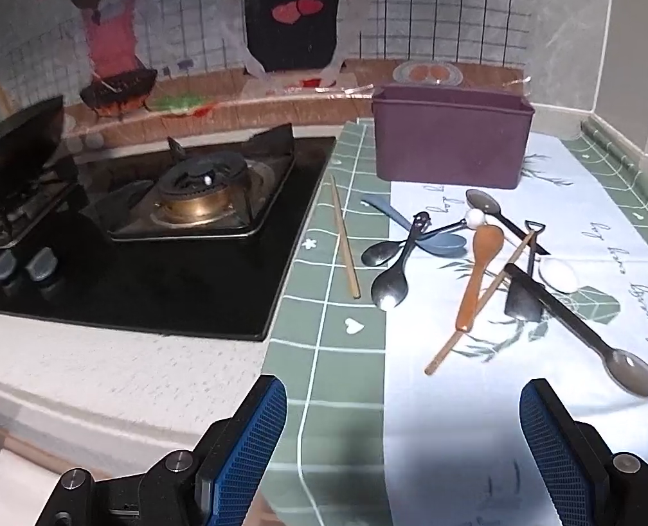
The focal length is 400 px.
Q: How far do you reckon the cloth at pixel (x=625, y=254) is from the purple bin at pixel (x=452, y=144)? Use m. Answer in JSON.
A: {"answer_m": 0.236}
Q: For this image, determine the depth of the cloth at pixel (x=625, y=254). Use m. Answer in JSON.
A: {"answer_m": 0.328}
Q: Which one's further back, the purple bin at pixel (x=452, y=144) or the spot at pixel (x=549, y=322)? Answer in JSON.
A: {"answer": "purple bin at pixel (x=452, y=144)"}
